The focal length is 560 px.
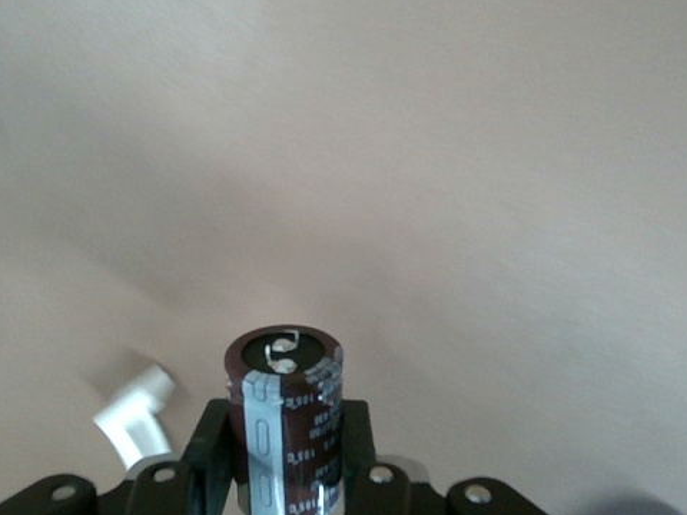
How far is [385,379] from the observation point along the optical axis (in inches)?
9.88

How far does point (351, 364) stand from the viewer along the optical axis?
249 mm

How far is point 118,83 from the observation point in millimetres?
217

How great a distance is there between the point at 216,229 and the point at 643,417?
0.211 meters

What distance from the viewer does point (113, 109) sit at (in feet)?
0.719

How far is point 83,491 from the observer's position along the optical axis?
0.359ft

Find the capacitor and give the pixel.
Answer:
(284, 442)

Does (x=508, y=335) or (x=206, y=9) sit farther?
(x=508, y=335)

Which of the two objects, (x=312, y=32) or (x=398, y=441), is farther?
(x=398, y=441)

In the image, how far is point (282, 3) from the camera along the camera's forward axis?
8.39 inches

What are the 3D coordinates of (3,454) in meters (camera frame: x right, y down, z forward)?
(-0.158, 0.091, 0.251)

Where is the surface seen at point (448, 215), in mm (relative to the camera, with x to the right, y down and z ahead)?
(44, -18, 235)

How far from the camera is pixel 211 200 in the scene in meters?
0.229

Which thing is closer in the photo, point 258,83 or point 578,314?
point 258,83

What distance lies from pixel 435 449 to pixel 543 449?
1.97 inches

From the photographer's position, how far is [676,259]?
0.244 metres

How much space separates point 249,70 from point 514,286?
0.144m

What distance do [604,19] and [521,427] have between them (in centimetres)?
17.8
